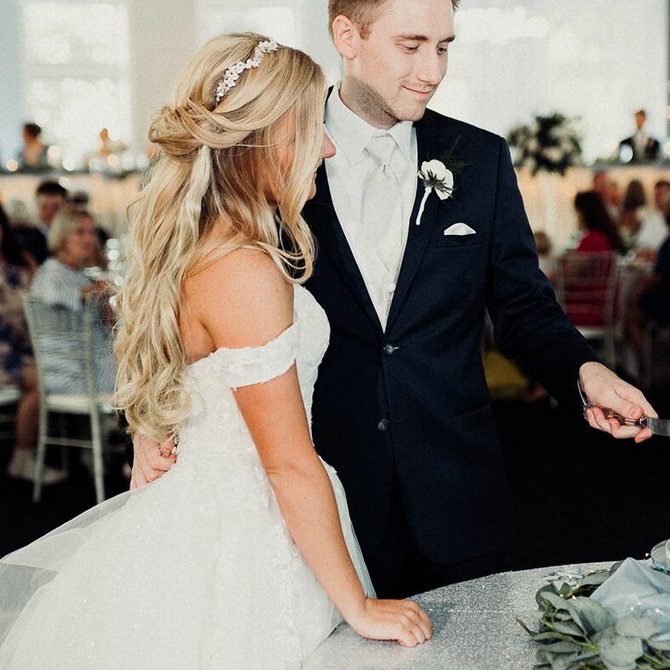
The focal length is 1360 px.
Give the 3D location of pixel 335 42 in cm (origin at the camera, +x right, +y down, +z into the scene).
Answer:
(0, -48, 225)

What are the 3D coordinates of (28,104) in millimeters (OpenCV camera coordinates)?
(-3309, -2484, 14945)

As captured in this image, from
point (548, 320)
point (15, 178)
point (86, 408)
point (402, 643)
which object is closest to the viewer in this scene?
point (402, 643)

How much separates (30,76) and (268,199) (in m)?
13.7

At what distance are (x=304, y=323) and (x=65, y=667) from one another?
59cm

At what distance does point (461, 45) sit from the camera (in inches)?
627

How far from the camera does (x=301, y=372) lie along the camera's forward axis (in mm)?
2011

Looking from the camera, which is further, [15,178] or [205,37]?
[205,37]

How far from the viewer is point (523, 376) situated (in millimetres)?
8191

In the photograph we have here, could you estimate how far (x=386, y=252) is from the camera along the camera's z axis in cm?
228

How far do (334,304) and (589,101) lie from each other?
556 inches

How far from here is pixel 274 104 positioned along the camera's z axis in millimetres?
1784

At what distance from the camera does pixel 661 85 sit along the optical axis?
1533cm

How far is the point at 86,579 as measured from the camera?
1.88 m

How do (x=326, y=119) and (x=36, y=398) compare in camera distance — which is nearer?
(x=326, y=119)

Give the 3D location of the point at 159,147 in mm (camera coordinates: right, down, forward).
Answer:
(-236, -252, 1858)

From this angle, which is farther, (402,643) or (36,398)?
(36,398)

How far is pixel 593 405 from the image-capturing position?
1.88 meters

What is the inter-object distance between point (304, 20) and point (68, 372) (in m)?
9.99

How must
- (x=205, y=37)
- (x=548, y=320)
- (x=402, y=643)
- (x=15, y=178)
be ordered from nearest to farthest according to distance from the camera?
1. (x=402, y=643)
2. (x=548, y=320)
3. (x=15, y=178)
4. (x=205, y=37)

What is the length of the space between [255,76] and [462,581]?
886mm

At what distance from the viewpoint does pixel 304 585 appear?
178 centimetres

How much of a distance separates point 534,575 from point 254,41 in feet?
2.80
